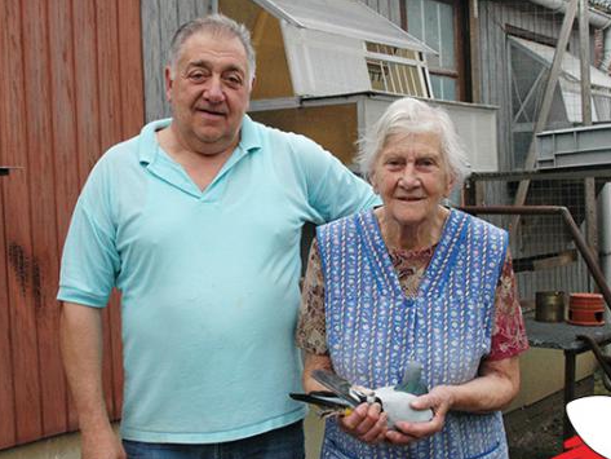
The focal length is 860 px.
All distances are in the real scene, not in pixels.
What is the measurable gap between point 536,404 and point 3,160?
5.59 m

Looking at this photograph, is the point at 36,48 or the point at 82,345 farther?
the point at 36,48

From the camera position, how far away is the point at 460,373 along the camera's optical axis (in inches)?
77.8

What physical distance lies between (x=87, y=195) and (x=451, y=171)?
88 centimetres

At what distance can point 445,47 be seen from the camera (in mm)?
7012

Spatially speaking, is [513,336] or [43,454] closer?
[513,336]

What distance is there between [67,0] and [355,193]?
1.84 metres

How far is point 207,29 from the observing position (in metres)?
2.13

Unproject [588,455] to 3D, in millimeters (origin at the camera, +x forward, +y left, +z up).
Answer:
(5623, -1843, -1474)

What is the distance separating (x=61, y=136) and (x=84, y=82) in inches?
10.7

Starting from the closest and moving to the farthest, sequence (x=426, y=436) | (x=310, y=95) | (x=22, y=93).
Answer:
(x=426, y=436) < (x=22, y=93) < (x=310, y=95)

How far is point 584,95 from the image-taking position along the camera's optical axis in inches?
289

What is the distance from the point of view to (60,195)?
140 inches

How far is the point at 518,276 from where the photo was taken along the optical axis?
25.2 feet

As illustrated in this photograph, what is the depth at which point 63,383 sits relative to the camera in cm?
352

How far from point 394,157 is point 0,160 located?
1883 mm

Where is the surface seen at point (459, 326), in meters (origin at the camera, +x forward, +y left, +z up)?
(1.98, -0.35, -0.22)

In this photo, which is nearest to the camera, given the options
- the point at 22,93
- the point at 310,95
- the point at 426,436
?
the point at 426,436

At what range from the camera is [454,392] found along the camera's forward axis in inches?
75.3

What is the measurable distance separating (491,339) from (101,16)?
2.46m

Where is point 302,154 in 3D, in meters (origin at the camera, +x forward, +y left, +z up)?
(2.30, 0.01, 0.20)

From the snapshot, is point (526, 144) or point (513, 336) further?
point (526, 144)

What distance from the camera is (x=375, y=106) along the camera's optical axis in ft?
15.2
